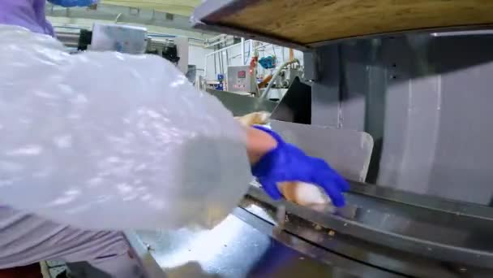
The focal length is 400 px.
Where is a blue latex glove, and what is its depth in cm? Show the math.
Position in the image: (297, 171)
Edge pixels: (261, 158), (349, 188)
Size in the image = √((349 - 261)² + (188 - 158)²) = 93 px
Real size ≈ 17.2 cm
Distance from the camera = focal length · real size / size in the image = 400 · 17.2 / 93 = 74.0 cm
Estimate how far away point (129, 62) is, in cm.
59.2
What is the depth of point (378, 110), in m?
1.07
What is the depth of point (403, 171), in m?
1.01
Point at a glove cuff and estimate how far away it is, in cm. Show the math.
Position in the image: (267, 157)
Edge pixels: (259, 177), (272, 131)
Size in the image = √((272 - 259)² + (177 - 131)²) = 48 px
Real size ≈ 8.7 cm
Distance from the camera = focal length · real size / size in the image = 400 · 8.7 / 48 = 72.5 cm
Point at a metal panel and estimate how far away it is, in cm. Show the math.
Position in the image: (332, 146)
Edge pixels: (271, 122), (369, 161)
Size in the image = √((369 - 271)² + (161 - 122)²) = 105 px
Real size ≈ 26.4 cm
Distance from the camera = focal length · real size / size in the image = 400 · 26.4 / 105 = 100.6 cm
